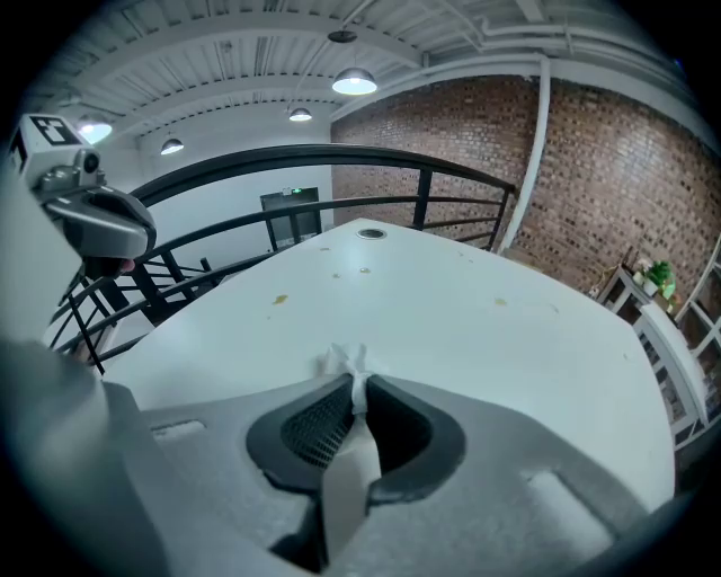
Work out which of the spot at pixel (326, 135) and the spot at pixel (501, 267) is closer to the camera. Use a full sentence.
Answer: Looking at the spot at pixel (326, 135) and the spot at pixel (501, 267), the camera sits closer to the spot at pixel (501, 267).
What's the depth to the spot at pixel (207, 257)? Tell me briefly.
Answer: The depth of the spot at pixel (207, 257) is 3836 mm.
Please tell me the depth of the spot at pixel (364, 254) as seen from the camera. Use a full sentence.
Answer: Along the camera's viewing axis, the spot at pixel (364, 254) is 280 mm out.
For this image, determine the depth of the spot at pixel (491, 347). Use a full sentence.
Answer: By my estimate, the spot at pixel (491, 347) is 140 mm from the camera.
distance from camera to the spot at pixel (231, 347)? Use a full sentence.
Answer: The spot at pixel (231, 347) has a depth from the camera of 136 mm.
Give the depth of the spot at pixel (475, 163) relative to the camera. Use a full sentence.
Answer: The estimated depth of the spot at pixel (475, 163) from the camera is 1641 mm.
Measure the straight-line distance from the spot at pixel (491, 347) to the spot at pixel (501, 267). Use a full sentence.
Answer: Measured point to point, the spot at pixel (491, 347) and the spot at pixel (501, 267) are 203 mm apart.
